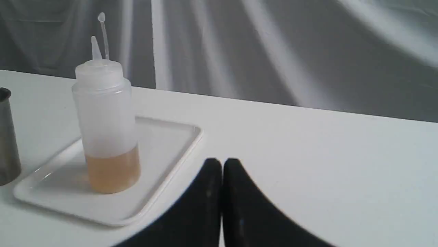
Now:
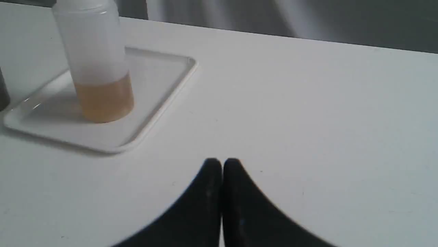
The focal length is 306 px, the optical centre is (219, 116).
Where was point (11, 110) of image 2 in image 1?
[22, 181]
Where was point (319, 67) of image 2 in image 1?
[320, 136]
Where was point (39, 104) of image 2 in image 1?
[49, 174]
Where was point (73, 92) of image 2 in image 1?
[83, 162]
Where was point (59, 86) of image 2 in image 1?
[69, 155]
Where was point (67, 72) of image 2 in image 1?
[79, 141]
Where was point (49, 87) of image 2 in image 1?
[60, 156]
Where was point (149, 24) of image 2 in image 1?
[158, 94]
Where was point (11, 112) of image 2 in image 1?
[21, 183]
